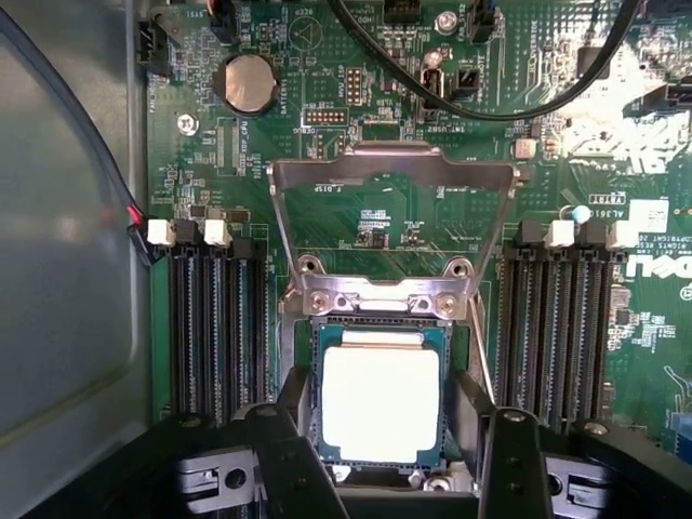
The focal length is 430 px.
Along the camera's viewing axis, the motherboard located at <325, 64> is 157 mm out.
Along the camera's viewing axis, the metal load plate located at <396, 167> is 101 mm out.
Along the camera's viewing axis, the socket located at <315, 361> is 157 mm out.
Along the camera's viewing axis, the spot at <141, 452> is 88 mm out.
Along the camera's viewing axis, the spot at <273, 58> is 158 mm out.
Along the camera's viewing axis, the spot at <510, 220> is 156 mm out.
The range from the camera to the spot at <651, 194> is 152 mm.
